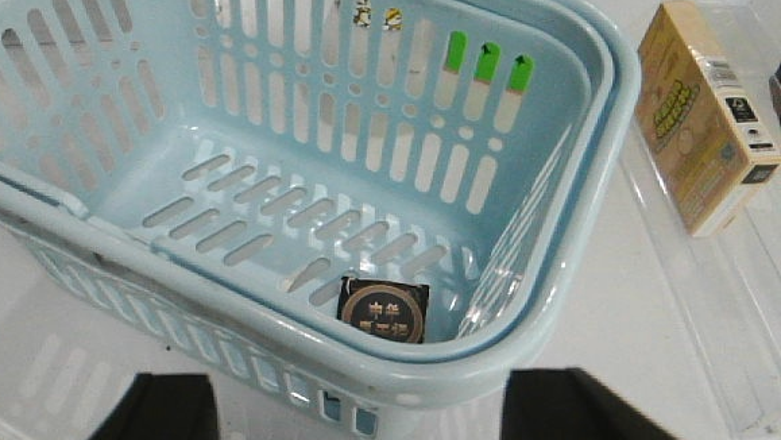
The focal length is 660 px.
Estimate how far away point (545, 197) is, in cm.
28.5
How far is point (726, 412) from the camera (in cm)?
41.0
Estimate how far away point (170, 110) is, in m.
0.49
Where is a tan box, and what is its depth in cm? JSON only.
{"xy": [714, 149], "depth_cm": 43.9}
